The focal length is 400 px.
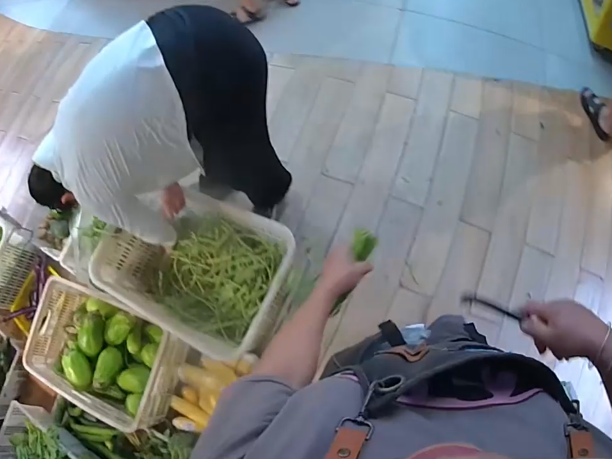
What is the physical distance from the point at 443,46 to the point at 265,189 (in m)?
1.269

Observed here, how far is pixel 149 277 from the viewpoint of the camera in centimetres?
155.5

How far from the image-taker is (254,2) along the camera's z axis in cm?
196.7

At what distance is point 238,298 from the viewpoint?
51.14 inches

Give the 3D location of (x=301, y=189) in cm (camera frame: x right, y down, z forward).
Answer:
(-1.7, -16.5, 163.5)

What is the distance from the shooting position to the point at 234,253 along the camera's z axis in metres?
1.334

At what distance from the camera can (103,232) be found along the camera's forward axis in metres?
1.332

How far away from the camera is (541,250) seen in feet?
4.804

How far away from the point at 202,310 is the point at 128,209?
580 mm

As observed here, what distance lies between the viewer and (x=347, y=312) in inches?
59.17

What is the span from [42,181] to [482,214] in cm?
162.8

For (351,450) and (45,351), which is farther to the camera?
(45,351)

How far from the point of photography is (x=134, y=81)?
0.757 metres

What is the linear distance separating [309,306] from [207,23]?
2.202 feet

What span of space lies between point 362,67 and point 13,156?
7.503 feet

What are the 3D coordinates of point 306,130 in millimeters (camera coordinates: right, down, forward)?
(10, -440, 1743)

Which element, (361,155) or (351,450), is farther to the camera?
(361,155)

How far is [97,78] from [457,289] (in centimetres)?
142.0

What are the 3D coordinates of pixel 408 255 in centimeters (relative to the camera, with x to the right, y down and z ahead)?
(41.1, 10.4, 152.7)

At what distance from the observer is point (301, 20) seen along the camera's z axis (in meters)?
1.992
